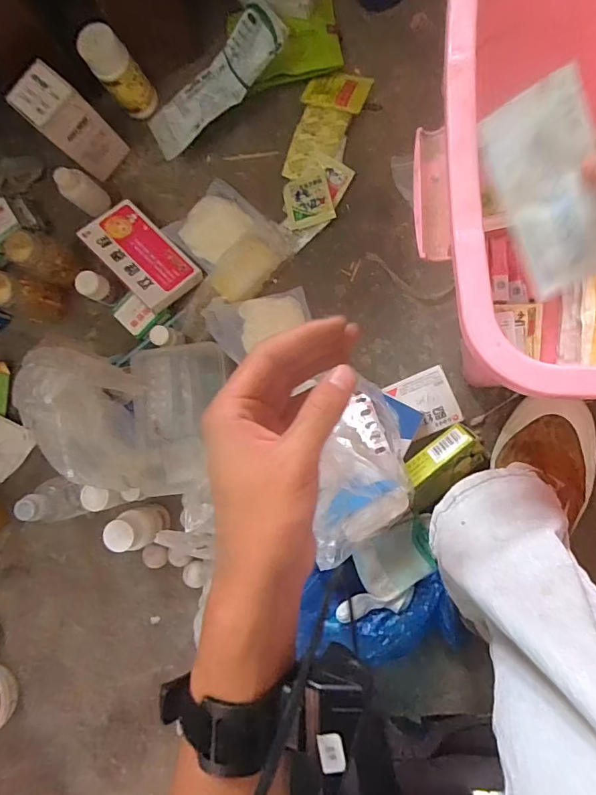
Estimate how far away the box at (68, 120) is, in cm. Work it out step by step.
Opposite edges: (20, 77), (119, 166)
Physical size ~ 16.1 cm
Apparent size = sqrt((119 - 20)**2 + (166 - 77)**2) = 133 px
Focal length ~ 460 px
Depth = focal length * physical size / apparent size = 460 * 16.1 / 133 = 55.7 cm
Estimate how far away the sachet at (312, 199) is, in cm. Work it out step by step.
Opposite edges: (303, 177), (313, 227)
Physical size ~ 6.3 cm
Apparent size = sqrt((313 - 303)**2 + (227 - 177)**2) = 51 px
Depth = focal length * physical size / apparent size = 460 * 6.3 / 51 = 56.8 cm
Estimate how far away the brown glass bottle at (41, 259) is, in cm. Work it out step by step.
Opposite edges: (5, 239), (77, 273)
Physical size ~ 9.8 cm
Apparent size = sqrt((77 - 5)**2 + (273 - 239)**2) = 80 px
Depth = focal length * physical size / apparent size = 460 * 9.8 / 80 = 56.4 cm
